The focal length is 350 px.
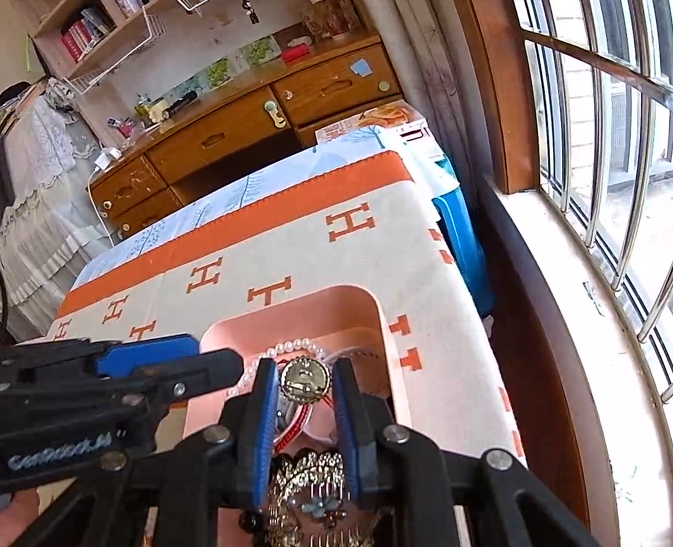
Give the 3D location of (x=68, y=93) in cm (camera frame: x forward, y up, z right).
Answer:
(92.4, 74.8, -106.1)

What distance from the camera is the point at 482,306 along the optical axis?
2.926 ft

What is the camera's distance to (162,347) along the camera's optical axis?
0.168 m

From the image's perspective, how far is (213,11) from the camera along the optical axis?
105.8cm

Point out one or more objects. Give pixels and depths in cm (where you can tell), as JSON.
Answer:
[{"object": "black beads", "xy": [253, 522], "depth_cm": 15.2}, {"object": "gold comb", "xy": [319, 515], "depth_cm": 14.4}, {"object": "round gold brooch", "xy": [305, 379], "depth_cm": 12.3}, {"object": "pearl bracelet", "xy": [297, 344]}]

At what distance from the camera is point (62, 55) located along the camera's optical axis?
0.899m

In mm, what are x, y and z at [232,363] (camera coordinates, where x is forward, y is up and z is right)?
(143, -40, -46)

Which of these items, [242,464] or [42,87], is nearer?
[242,464]

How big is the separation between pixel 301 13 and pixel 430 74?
647 mm

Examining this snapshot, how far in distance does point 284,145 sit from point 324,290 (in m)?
0.913

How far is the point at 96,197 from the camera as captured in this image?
106.3 cm

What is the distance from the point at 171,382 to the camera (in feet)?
0.367

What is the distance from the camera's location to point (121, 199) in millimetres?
1086

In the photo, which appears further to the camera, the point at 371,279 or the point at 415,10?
the point at 415,10

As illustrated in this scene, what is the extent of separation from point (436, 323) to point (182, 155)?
1.056m

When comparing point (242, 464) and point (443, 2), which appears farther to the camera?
point (443, 2)

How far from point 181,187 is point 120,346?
111.4cm

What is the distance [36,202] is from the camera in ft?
3.381
